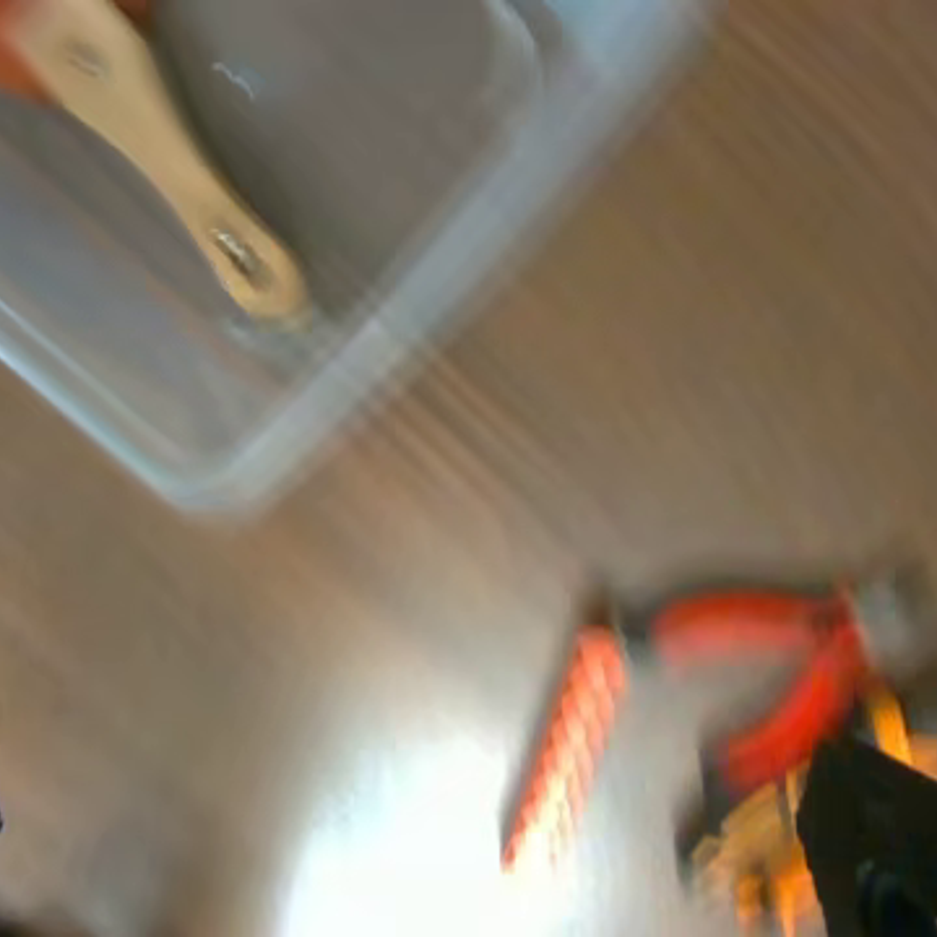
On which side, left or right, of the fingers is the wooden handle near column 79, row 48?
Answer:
left
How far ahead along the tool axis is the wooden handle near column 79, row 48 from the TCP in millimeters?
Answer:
240 millimetres
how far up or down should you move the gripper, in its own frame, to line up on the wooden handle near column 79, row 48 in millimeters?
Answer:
up by 82 millimetres
